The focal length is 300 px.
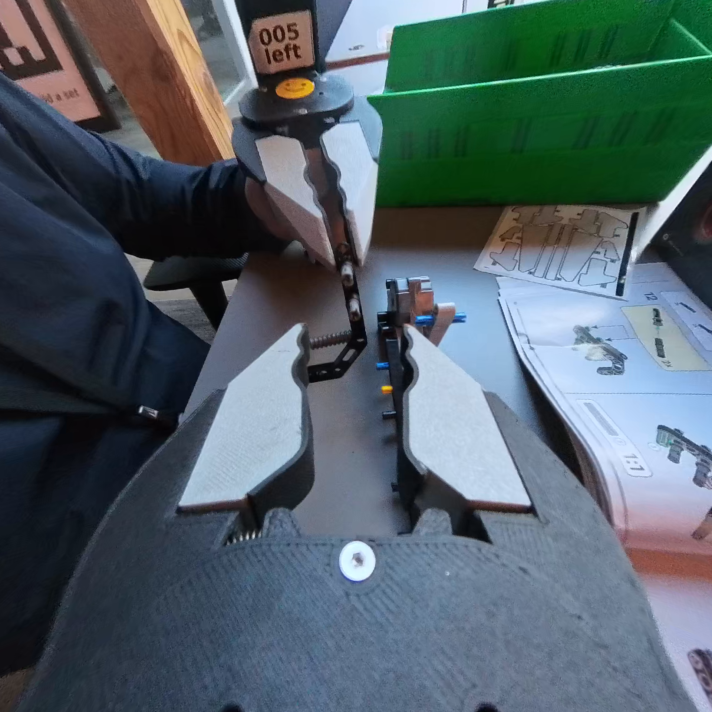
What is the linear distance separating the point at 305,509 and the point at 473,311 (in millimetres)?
185

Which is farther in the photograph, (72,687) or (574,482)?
(574,482)

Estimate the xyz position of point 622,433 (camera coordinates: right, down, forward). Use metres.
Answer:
(0.128, 0.037, 0.144)

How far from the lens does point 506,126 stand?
23.8 cm

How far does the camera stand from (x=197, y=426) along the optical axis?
0.262 ft

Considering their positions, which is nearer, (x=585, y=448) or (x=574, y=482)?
(x=574, y=482)

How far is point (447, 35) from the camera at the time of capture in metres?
0.341

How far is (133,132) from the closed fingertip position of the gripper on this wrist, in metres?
3.998

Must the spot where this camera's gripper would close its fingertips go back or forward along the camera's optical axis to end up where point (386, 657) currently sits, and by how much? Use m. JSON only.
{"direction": "back", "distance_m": 0.113}

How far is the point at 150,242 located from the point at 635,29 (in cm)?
55.5

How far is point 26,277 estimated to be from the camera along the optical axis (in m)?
0.221

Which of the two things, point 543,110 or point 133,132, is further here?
point 133,132

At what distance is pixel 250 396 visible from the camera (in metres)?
0.090

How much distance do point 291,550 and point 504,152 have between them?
323 millimetres

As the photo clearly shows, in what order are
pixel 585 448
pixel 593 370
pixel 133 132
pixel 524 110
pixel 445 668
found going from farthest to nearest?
pixel 133 132, pixel 524 110, pixel 593 370, pixel 585 448, pixel 445 668

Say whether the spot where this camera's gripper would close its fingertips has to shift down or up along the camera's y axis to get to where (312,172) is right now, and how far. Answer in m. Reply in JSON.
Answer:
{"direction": "up", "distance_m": 0.112}

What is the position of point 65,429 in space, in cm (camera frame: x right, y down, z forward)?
(-22.1, 5.6, 22.7)

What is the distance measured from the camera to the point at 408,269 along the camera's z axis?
0.272 metres

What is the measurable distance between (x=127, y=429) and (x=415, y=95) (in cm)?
35.9

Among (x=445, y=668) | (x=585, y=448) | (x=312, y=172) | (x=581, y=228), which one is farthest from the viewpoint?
(x=581, y=228)

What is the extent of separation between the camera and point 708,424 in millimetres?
145

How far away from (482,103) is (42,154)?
356mm

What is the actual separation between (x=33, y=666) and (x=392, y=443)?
1.197ft

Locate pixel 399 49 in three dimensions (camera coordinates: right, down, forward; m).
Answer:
(0.053, -0.368, 0.359)

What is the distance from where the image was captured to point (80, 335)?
24.9 cm

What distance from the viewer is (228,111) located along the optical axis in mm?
3020

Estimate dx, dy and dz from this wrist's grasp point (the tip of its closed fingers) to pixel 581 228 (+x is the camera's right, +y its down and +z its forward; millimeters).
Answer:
(201, -99, 113)
